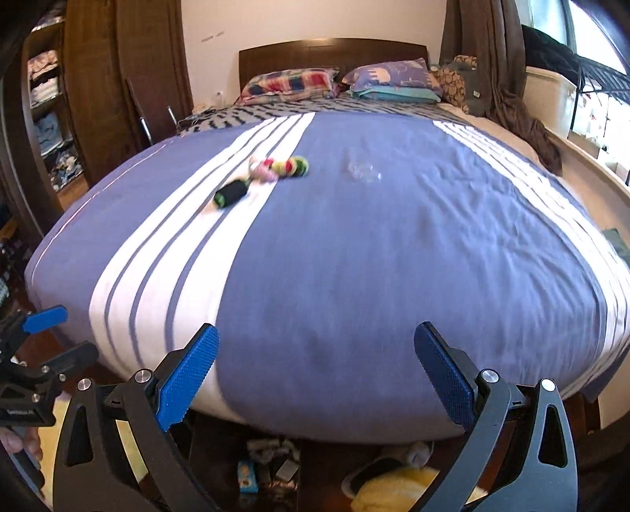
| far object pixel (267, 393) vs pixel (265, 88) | pixel (265, 88) |
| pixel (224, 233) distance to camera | 24.8 cm |
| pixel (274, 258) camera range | 21.3 cm |
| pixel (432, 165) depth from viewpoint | 38.8 cm |
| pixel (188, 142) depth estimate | 70.6 cm |
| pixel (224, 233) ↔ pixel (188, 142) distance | 69.3 cm |
